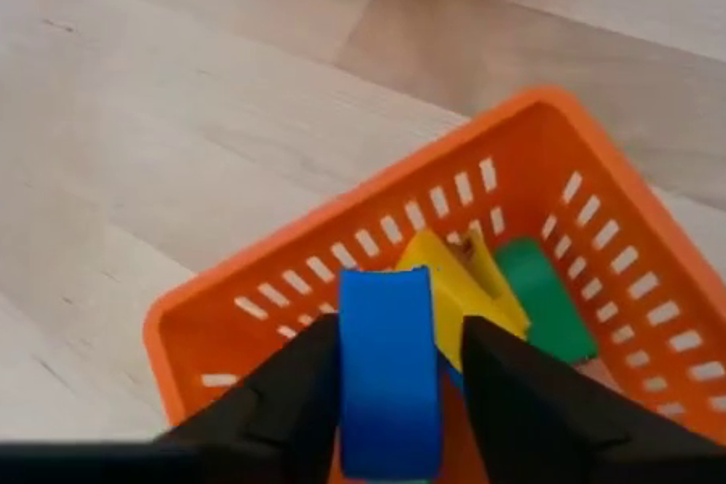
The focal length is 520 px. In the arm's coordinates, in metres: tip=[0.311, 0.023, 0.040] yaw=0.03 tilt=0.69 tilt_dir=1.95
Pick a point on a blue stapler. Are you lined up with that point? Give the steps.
Blue stapler: at (388, 371)
Going straight down, the gripper lands at: (407, 340)
Offset right in the picture ~ 0.001 m
Offset up in the picture ~ -0.008 m
Picture right, in the arm's axes = (cos(yaw), sin(yaw)) = (cos(0.03), sin(0.03)) = (1.000, 0.030)
Picture up, in the arm's axes = (-sin(yaw), cos(yaw)) = (-0.030, 1.000)
Move = offset right * picture right + offset up * picture up = 0.001 * (1.000, 0.030) + (-0.008) * (-0.030, 1.000) = (0.001, -0.008) m
Goal = tip + move = (0.311, 0.023) + (0.001, -0.008) = (0.312, 0.015) m
Length of the move = sqrt(0.001**2 + (-0.008)**2) = 0.008 m
Lined up (within 0.02 m)? 0.008 < 0.02, so yes
